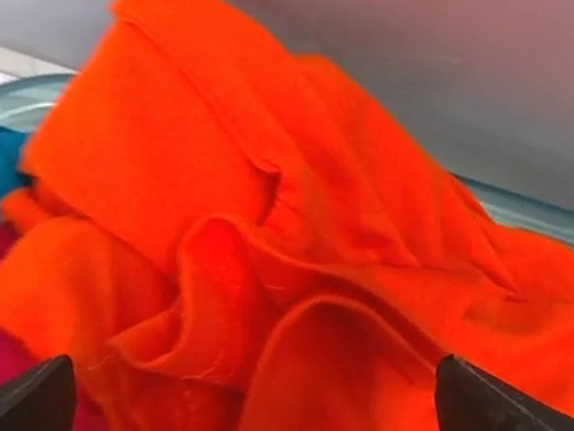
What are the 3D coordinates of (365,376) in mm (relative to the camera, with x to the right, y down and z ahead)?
(20, 41, 166)

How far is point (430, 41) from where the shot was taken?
0.230m

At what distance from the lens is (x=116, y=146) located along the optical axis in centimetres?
17.8

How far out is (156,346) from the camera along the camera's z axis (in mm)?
147

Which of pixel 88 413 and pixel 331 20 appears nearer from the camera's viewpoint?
pixel 88 413

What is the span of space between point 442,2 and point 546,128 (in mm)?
84

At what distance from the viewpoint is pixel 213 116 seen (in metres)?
0.184

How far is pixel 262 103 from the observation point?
0.603 ft

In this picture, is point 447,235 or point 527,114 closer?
point 447,235

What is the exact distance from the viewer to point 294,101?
0.610ft

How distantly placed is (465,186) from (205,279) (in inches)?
5.20

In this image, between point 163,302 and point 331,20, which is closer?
point 163,302

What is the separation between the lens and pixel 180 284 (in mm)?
155

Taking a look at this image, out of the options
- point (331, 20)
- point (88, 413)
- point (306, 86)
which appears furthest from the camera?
point (331, 20)

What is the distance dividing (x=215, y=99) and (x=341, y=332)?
7.1cm

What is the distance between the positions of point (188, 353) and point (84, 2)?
7.22 inches

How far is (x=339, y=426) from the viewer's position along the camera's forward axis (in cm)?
16.1

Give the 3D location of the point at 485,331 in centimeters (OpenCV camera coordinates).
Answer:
(6.1, 3.6, 20.2)

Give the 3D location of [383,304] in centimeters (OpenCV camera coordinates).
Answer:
(2.3, 2.1, 15.7)

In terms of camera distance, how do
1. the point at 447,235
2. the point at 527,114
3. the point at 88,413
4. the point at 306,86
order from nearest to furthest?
the point at 88,413
the point at 306,86
the point at 447,235
the point at 527,114

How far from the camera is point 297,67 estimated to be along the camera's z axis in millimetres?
190

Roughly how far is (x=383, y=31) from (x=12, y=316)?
152 millimetres

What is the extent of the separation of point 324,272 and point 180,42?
0.078 metres
